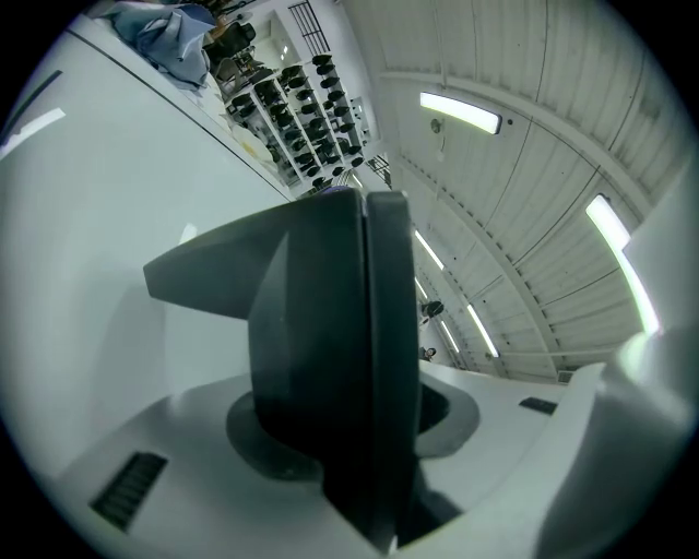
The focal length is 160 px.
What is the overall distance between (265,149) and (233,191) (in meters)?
3.066

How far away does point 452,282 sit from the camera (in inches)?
162.12

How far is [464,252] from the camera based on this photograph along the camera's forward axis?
3.127 metres

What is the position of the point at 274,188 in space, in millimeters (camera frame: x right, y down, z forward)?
(-170, -206, 327)

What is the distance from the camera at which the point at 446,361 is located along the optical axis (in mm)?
4726

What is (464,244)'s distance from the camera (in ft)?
9.794

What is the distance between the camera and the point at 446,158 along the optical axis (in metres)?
2.201

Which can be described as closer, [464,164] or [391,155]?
[464,164]

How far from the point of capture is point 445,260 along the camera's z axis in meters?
4.154

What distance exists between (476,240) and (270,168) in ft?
11.307

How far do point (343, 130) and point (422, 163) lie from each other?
1730mm

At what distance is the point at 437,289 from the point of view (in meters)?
5.432

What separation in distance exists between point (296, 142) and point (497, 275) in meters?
4.128

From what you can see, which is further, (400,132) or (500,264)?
(400,132)

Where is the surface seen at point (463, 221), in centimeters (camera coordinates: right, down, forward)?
(195.7, -100.7, 244.9)

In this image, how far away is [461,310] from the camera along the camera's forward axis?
427.7cm

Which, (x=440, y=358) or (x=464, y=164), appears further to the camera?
(x=440, y=358)
